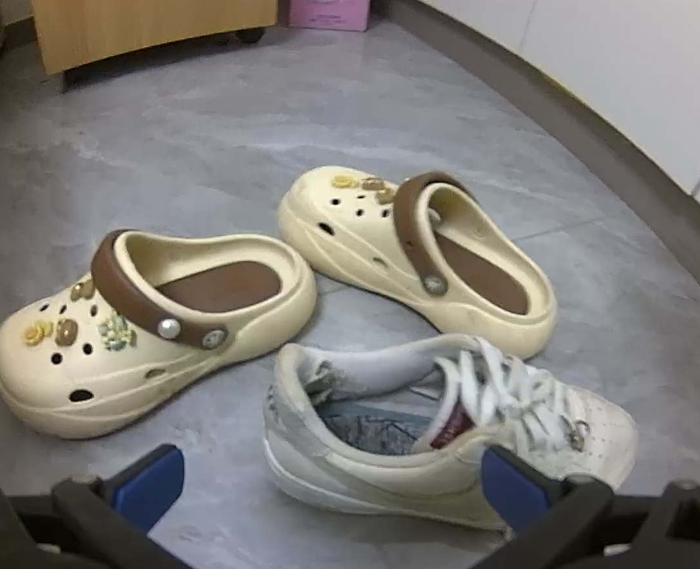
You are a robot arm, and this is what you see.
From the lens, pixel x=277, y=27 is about 0.88 m away.
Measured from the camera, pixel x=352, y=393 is 0.29 m away.
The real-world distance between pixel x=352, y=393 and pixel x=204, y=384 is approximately 0.12 m.
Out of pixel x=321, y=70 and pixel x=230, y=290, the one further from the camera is pixel x=321, y=70.
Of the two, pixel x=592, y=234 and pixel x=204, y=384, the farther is pixel x=592, y=234.
